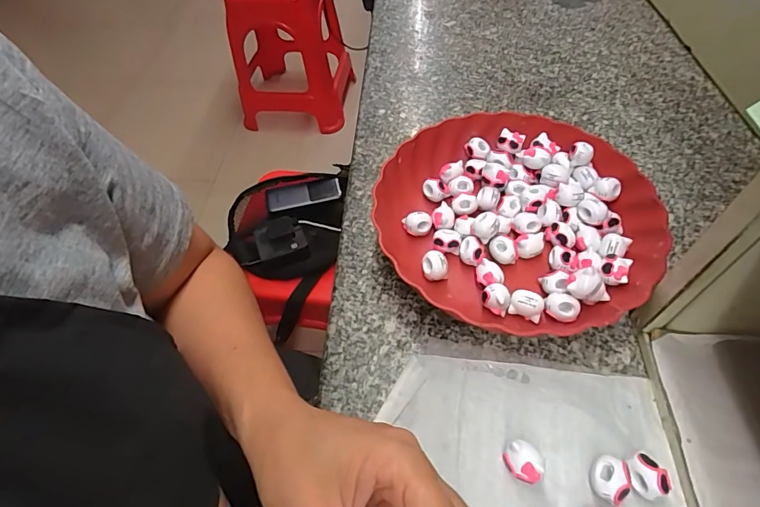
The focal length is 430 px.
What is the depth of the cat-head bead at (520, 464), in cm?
28.0
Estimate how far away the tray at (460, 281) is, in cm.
39.6
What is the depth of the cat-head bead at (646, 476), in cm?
26.9
